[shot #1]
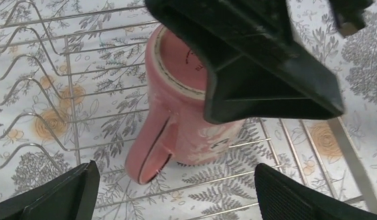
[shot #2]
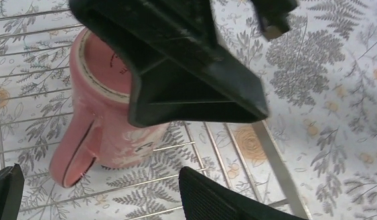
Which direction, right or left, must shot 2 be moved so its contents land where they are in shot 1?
Right.
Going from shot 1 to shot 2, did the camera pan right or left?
Right.
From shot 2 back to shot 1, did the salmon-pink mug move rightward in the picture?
Yes.
